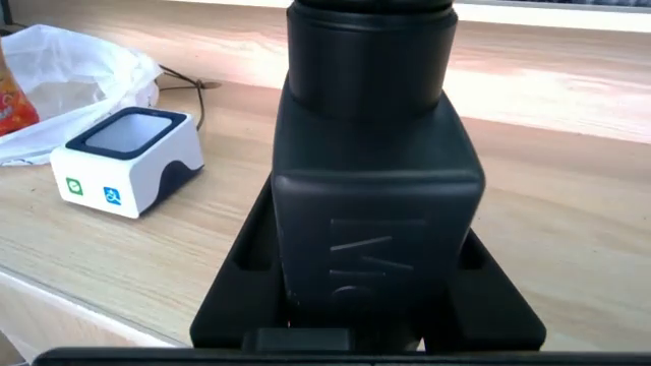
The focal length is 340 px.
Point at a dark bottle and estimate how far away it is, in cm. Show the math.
Pixel: (378, 174)
Endpoints: (274, 158), (477, 158)
Apparent span = 477 - 274 = 203 px
Actual span: about 3.6 cm
Depth = focal length * actual span / apparent span = 340 * 3.6 / 203 = 6.0 cm
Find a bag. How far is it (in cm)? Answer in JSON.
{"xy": [84, 77], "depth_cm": 56.7}
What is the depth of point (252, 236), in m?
0.09
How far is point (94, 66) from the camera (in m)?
0.56
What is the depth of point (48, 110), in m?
0.53
